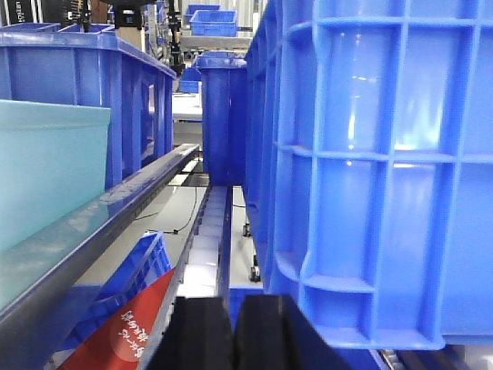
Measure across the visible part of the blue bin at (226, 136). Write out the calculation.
Real size ≈ 17.4 cm
Edges: (220, 57), (230, 185)
Apparent size = √((230 - 220)² + (185 - 57)²) = 128 px
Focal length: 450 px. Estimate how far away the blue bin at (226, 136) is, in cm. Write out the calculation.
Distance = focal length · real size / apparent size = 450 · 17.4 / 128 = 61.2 cm
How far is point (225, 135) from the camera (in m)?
0.62
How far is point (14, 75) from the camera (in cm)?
46.2
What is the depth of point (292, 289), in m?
0.22
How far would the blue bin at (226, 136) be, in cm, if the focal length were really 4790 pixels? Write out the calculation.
Distance = focal length · real size / apparent size = 4790 · 17.4 / 128 = 651.1 cm
